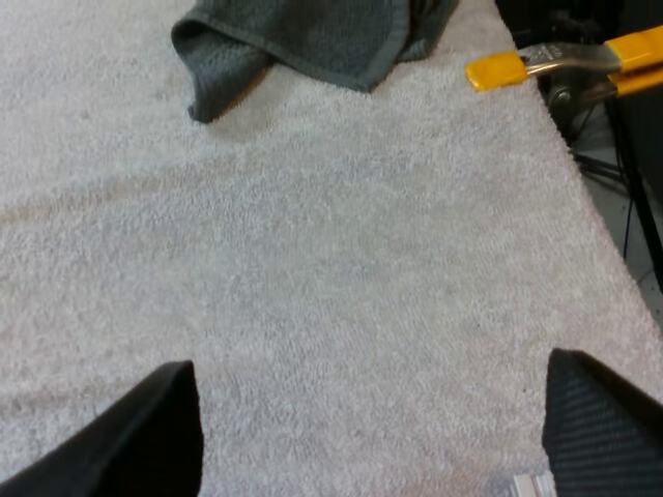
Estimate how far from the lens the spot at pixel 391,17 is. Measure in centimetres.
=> I'd estimate 43.1 centimetres.
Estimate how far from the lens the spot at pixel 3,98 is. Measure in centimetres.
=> 46.8 centimetres from the camera.
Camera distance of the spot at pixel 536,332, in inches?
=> Close to 11.8 inches.
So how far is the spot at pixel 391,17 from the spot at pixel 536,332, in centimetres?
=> About 24.5 centimetres, straight-line.
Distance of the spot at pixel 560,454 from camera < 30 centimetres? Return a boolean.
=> true
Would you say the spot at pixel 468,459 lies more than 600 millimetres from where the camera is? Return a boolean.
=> false
